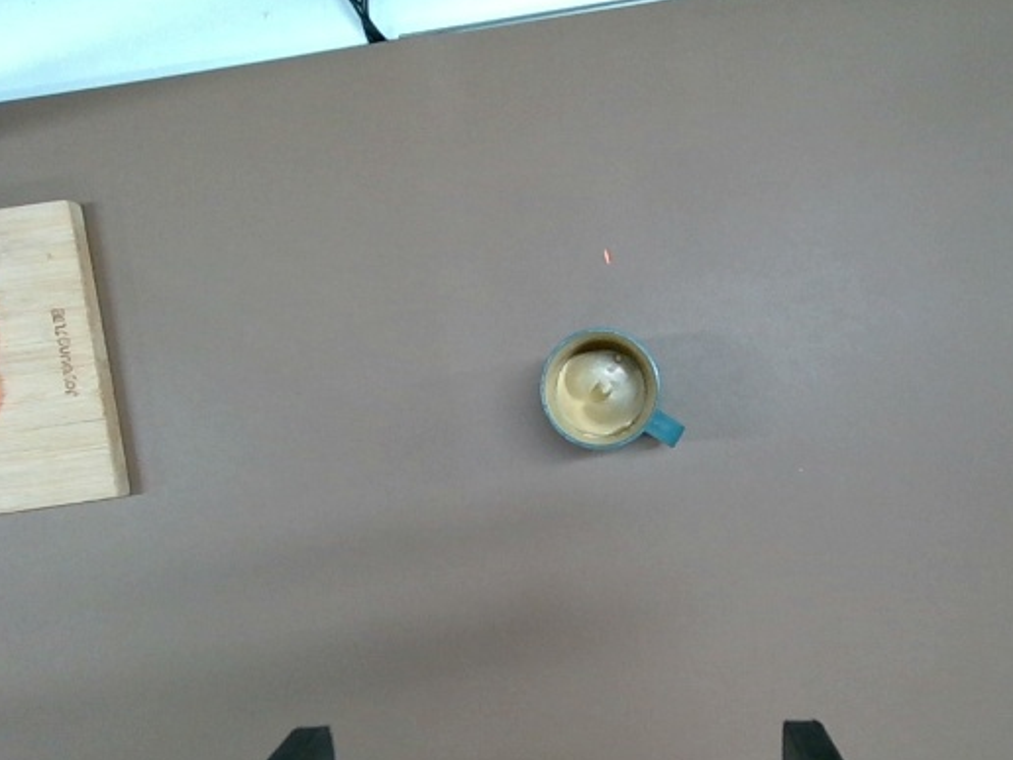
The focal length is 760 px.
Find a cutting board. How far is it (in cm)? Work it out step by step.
Position in the image: (48, 427)
Edge pixels: (13, 209), (53, 505)
Size in the image = √((53 - 13)² + (505 - 209)²) = 299 px
Real size ≈ 23.5 cm
Distance from the camera = focal length × real size / size in the image = 760 × 23.5 / 299 = 59.7 cm
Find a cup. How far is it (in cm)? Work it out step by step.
Position in the image: (601, 380)
Edge pixels: (606, 328), (613, 449)
Size in the image = √((613 - 606)² + (449 - 328)²) = 121 px
Real size ≈ 9.3 cm
Distance from the camera = focal length × real size / size in the image = 760 × 9.3 / 121 = 58.4 cm
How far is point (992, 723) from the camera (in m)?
0.62
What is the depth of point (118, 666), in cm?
62.8
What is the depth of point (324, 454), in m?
0.62
